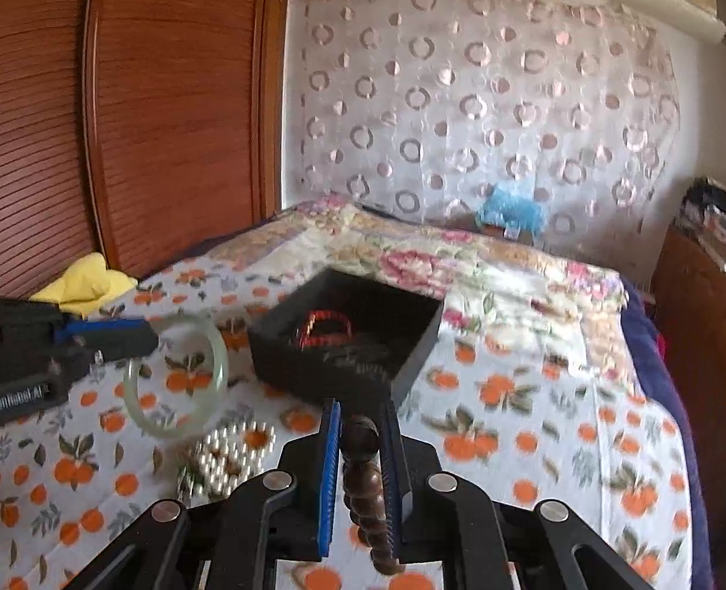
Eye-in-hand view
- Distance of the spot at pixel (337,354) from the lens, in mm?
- 321 mm
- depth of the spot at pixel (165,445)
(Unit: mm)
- 235 mm
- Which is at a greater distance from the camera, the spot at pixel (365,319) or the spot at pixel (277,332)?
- the spot at pixel (365,319)
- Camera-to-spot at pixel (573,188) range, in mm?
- 1718 mm
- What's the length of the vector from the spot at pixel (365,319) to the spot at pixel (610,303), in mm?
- 1109 mm
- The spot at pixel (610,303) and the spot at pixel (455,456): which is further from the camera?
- the spot at pixel (610,303)
